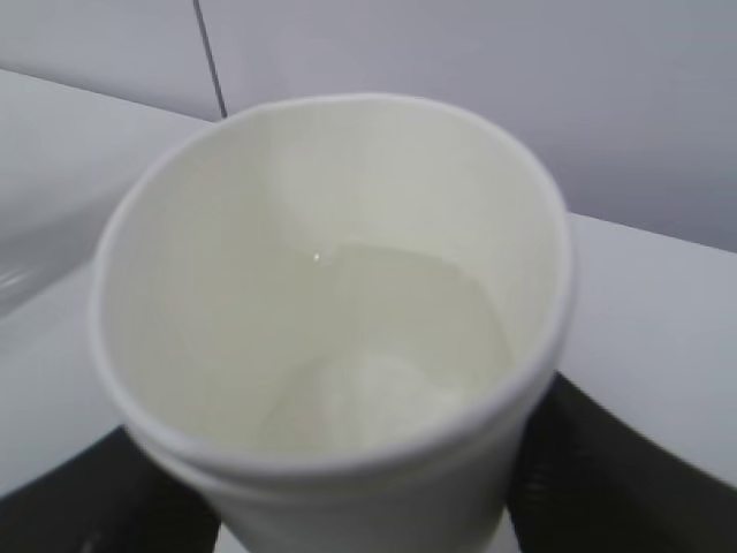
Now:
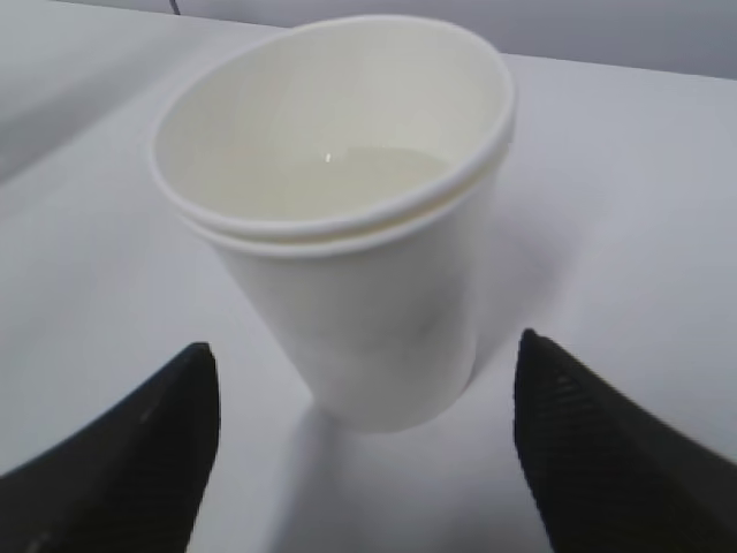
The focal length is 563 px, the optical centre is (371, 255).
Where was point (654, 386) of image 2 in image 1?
out of view
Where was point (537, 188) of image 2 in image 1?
[579, 374]
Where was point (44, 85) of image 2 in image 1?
[87, 189]
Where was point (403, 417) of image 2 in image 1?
out of view
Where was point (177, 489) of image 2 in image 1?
on the gripper
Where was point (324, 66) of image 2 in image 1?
[366, 273]
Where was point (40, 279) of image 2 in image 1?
[48, 419]
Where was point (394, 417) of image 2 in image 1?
out of view
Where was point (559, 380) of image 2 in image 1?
on the gripper
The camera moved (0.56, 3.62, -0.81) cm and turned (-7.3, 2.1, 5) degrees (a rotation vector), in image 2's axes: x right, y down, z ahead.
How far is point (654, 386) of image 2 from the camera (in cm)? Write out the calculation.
In image 1: out of view, so can't triangulate
Estimated depth ≈ 15.4 cm
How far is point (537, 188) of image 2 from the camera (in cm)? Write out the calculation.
In image 1: (579, 374)
Lens distortion: small
With the camera's turn undone = (579, 374) rotated by (7.3, -2.1, -5) degrees = (559, 283)
Shift in y = 283 − 188 = 95 px
Pixels from centre = 283 − 255 = 28 px
Depth = (focal length × move down − pixels from centre × move ahead) ÷ shift = (563 × 3.62 − 28 × (-0.81)) ÷ 95 = (2038.06 − (-22.68)) ÷ 95 = 2060.74 ÷ 95 = 21.7 cm
